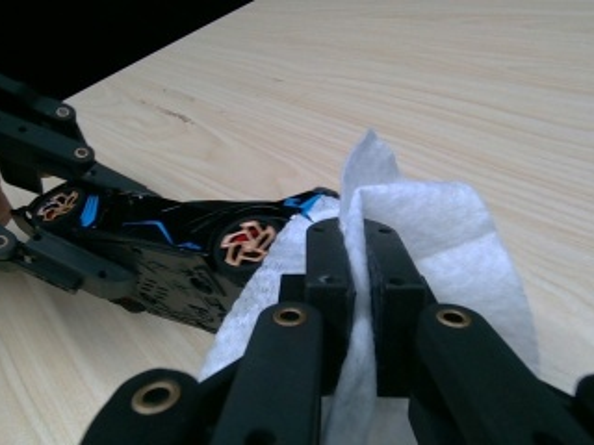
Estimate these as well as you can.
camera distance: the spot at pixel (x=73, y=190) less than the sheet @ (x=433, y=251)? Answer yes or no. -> No
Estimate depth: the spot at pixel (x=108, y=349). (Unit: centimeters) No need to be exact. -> About 19 cm
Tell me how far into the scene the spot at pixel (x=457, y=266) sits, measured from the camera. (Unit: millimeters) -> About 119 mm
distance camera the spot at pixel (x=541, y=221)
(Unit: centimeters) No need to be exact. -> About 18 cm
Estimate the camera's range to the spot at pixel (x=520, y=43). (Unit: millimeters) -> About 297 mm
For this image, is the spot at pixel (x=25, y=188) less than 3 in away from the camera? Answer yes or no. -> No
